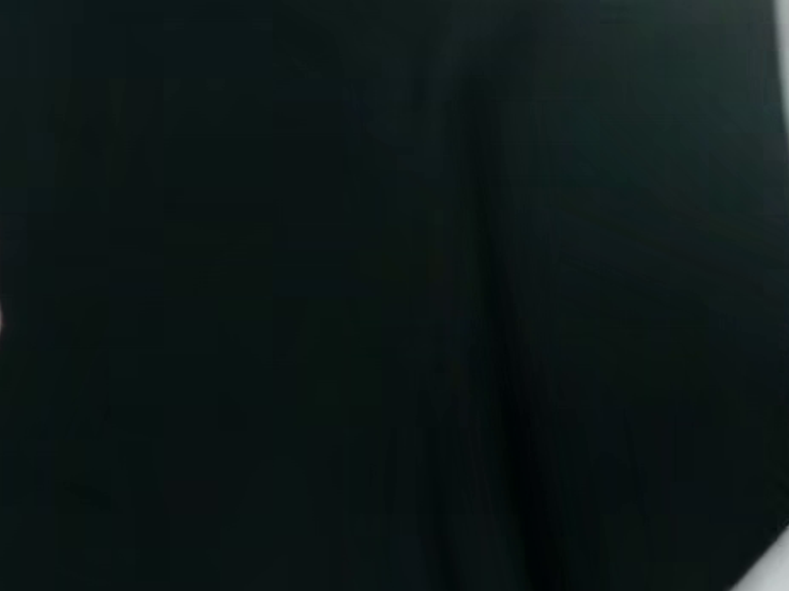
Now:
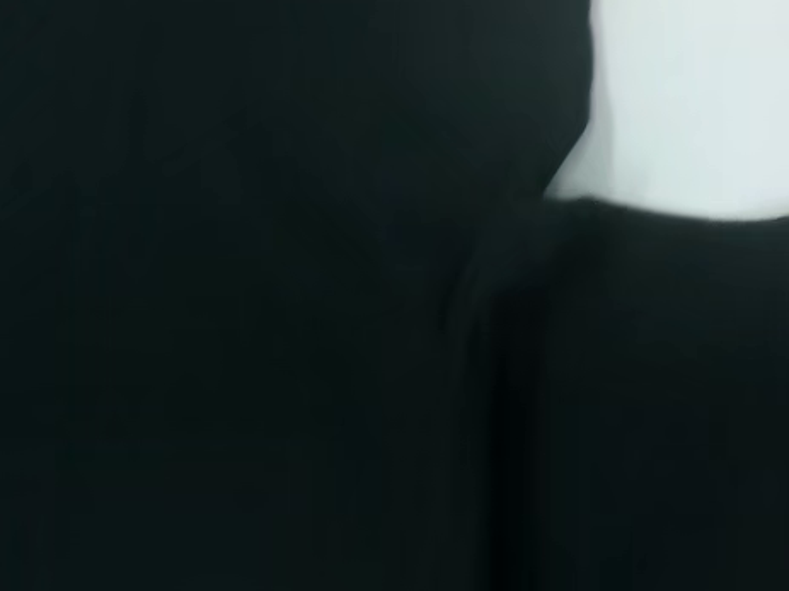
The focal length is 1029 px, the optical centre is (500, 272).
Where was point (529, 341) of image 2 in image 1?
[498, 105]
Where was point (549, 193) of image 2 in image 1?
out of view
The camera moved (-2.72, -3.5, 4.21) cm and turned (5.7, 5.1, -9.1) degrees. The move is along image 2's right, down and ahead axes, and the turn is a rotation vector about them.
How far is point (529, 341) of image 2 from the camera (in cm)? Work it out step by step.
Same point in image 1: (498, 105)
Lens distortion: small
With the camera's turn undone = (498, 105) rotated by (-5.7, -5.1, 9.1) degrees = (425, 203)
Parallax in y = 203 - 341 = -138 px
Pixels from centre = 203 - 272 = -69 px
Depth = (focal length * move down - pixels from centre * move ahead) / parallax = (1029 * (-3.5) - (-69) * 4.21) / (-138) = (-3601.5 - (-290.49)) / (-138) = -3311.01 / (-138) = 24.0 cm
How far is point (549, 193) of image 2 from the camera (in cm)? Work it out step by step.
Same point in image 1: out of view, so can't triangulate
Depth: about 25.1 cm
